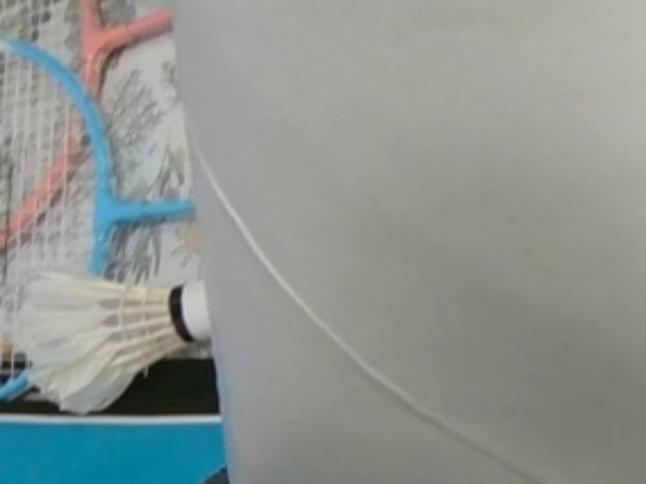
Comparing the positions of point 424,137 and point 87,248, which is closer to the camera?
point 424,137

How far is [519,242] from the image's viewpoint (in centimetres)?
5.9

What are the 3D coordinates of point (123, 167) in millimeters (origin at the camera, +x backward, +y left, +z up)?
(-528, 95, 36)

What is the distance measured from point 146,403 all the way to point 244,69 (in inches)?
16.37

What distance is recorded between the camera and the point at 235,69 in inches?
2.55

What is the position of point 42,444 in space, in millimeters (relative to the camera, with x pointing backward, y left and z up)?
(-496, 129, -97)

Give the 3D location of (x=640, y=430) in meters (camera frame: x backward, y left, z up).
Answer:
(-0.062, -0.021, -0.013)

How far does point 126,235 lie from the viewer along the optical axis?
0.515 m

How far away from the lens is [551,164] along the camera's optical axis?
57mm

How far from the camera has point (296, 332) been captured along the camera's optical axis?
2.68 inches

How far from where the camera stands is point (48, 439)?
494mm

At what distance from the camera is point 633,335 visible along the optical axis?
60 mm

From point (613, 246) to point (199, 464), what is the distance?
403mm

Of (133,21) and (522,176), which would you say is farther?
(133,21)

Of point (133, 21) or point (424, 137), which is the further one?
point (133, 21)

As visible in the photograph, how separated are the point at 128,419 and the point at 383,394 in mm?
418

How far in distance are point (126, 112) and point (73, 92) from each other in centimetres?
3.3

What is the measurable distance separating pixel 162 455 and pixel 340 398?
40.2 centimetres

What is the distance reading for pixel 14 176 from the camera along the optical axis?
566 millimetres

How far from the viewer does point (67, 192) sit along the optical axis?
1.786 ft
